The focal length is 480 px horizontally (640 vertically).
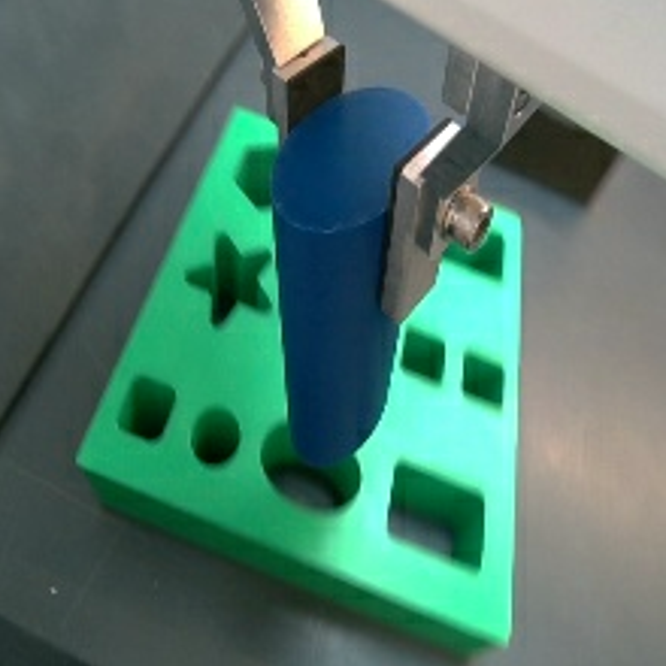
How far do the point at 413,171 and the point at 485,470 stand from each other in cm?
19.7

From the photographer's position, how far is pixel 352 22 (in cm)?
53.5

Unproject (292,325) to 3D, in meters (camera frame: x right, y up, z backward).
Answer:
(-0.013, 0.002, -0.149)

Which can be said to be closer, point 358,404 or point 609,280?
point 358,404

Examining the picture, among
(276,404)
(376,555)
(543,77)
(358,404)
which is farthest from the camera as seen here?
(276,404)

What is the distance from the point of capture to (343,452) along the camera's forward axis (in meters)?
0.188

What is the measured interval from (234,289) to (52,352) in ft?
0.415

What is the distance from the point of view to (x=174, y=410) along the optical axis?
0.854ft

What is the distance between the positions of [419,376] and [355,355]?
7.70 inches

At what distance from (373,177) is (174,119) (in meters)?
0.346

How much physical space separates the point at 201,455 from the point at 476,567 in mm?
162

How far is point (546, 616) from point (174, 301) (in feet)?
0.897

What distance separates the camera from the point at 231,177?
1.110 feet

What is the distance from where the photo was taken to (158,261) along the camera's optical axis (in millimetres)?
360

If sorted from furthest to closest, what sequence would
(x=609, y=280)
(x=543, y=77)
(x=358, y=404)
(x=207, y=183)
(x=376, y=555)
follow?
1. (x=609, y=280)
2. (x=207, y=183)
3. (x=376, y=555)
4. (x=358, y=404)
5. (x=543, y=77)

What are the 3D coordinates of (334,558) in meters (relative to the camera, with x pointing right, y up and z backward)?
(0.001, -0.086, -0.241)

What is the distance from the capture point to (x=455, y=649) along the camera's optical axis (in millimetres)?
274

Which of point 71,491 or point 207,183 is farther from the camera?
point 207,183

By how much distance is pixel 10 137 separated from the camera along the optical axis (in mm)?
298

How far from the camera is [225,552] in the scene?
273 millimetres

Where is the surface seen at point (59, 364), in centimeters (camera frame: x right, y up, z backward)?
(-18.4, -1.6, -31.3)

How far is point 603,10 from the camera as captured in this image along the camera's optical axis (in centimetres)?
6.0

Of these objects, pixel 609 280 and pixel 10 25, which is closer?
pixel 10 25
